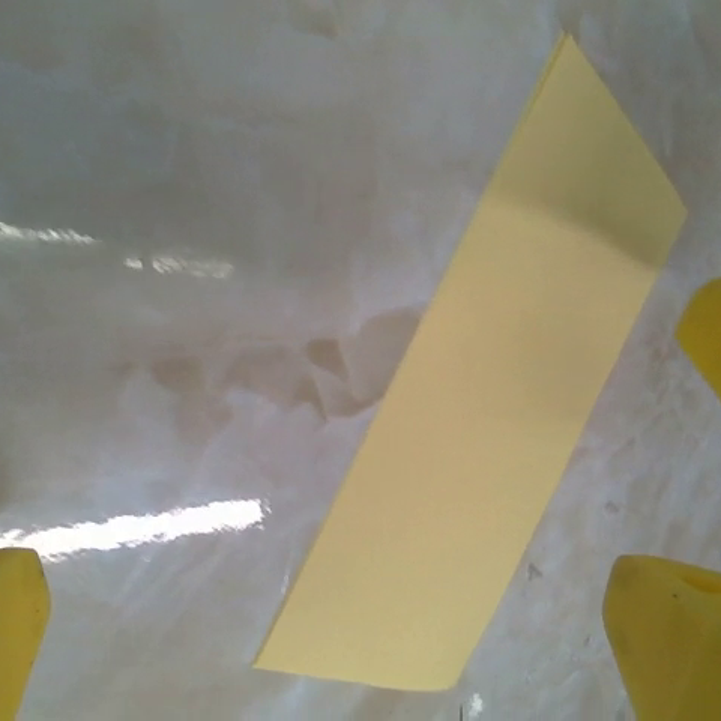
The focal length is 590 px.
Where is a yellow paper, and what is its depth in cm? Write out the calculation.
Pixel: (553, 269)
Endpoints: (353, 681), (627, 118)
Span in the image = sqrt((627 - 353)^2 + (681 - 118)^2) = 626 px
True span ≈ 19.7 cm
Depth = focal length * true span / span in the image = 590 * 19.7 / 626 = 18.6 cm
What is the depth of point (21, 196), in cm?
9.5
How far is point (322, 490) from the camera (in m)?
0.15
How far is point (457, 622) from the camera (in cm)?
20.3
